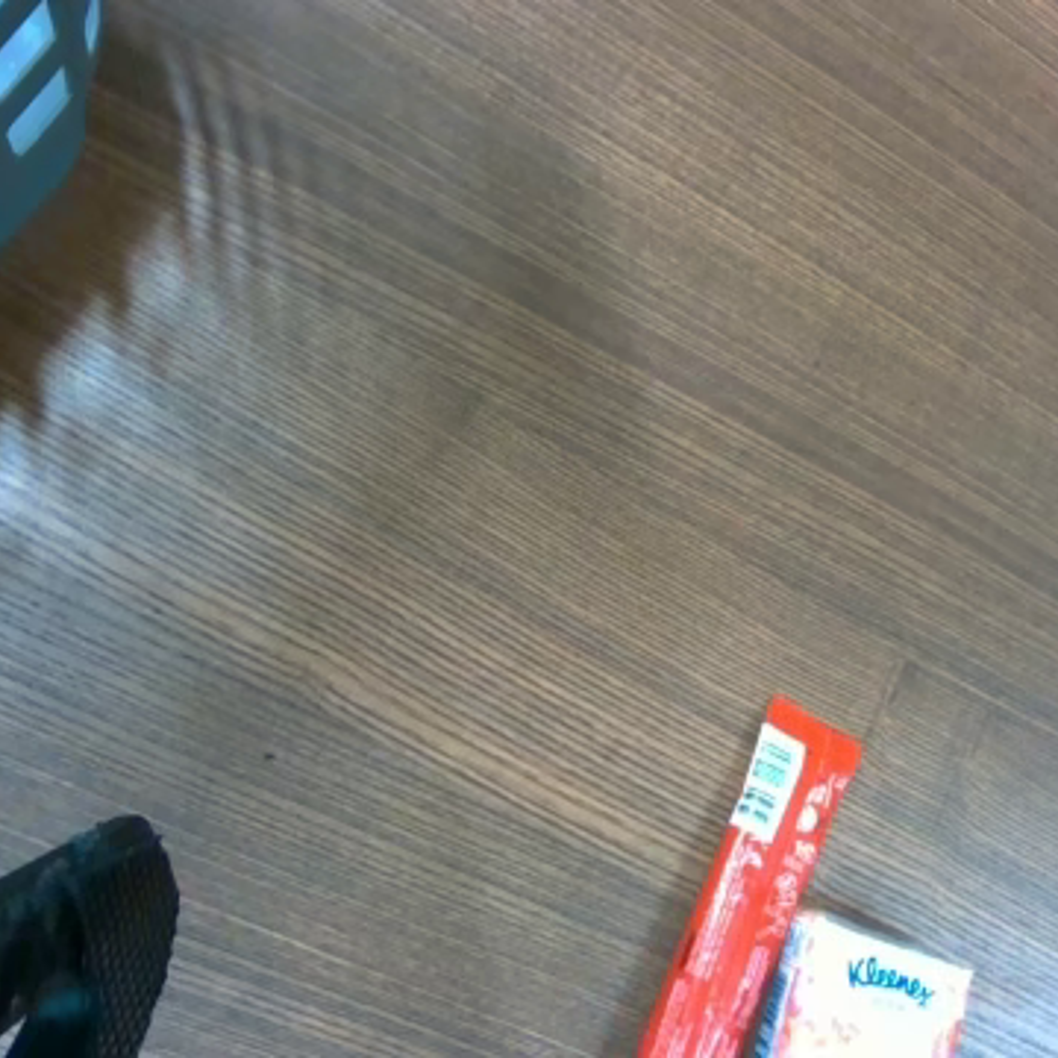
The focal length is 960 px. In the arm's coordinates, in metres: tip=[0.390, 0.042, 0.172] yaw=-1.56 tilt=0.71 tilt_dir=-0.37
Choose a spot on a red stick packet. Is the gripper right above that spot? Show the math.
Red stick packet: at (803, 765)
Going straight down, the gripper lands at: (446, 769)
Error right in the image ≈ 0.110 m
Error up in the image ≈ 0.001 m
Image right, in the arm's axes = (cos(yaw), sin(yaw)) = (cos(-1.56), sin(-1.56)) = (0.011, -1.000)
Image up, in the arm's axes = (-sin(yaw), cos(yaw)) = (1.000, 0.011)
Move = error right * image right + error up * image up = 0.110 * (0.011, -1.000) + 0.001 * (1.000, 0.011) = (0.002, -0.110) m
Goal = tip + move = (0.390, 0.042) + (0.002, -0.110) = (0.392, -0.068) m
Distance to move = sqrt(0.002^2 + (-0.110)^2) = 0.110 m
Lined up (within 0.02 m)? 0.110 >= 0.02, so no
